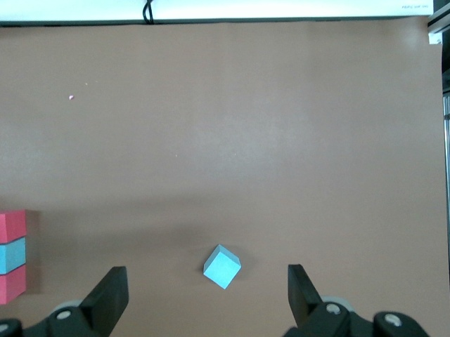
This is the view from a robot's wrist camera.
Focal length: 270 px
How far is it, along the gripper's heading, from the fingertips to the light blue block near (222, 266)?
Projected onto the approach axis, the distance from the fingertips to the light blue block near (222, 266) comes to 399mm.

In which direction and by how much should the end effector translate sideways to align with the light blue block near (222, 266)?
The left-right offset of the light blue block near (222, 266) with respect to the end effector is 6mm to the right.

